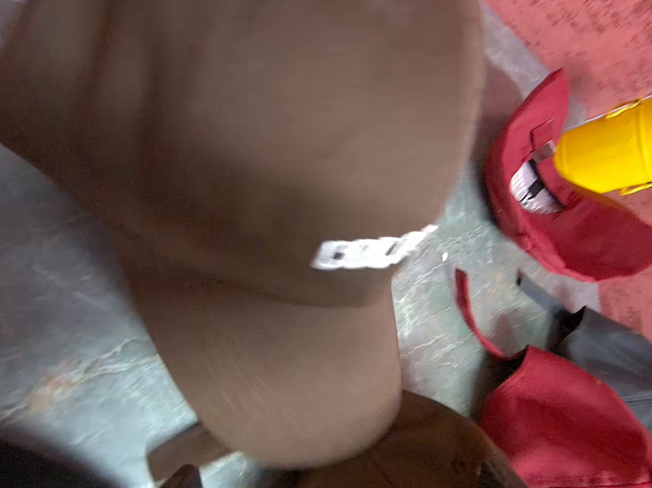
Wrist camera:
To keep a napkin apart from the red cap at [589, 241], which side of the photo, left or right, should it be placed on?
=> Left
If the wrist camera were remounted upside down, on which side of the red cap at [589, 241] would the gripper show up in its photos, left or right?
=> Right
